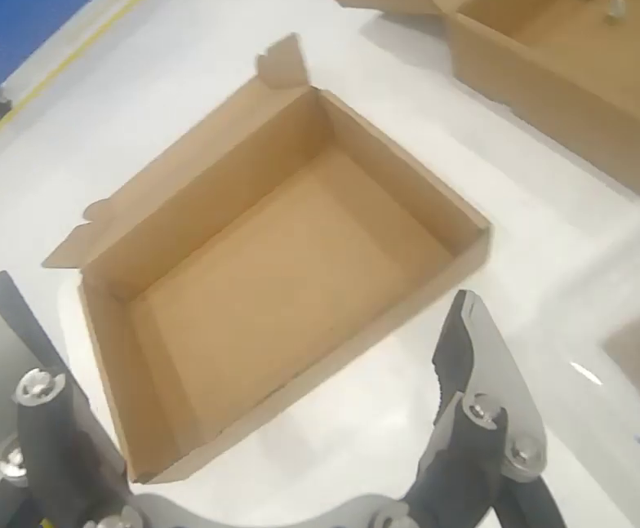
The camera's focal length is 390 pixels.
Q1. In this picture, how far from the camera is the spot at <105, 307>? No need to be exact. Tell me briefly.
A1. Close to 384 millimeters.

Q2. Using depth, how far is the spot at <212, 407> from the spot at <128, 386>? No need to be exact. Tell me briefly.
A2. Roughly 79 millimeters in a straight line.

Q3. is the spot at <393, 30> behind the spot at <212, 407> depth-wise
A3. yep

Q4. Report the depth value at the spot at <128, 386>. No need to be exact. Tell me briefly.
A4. It's about 328 millimeters away.

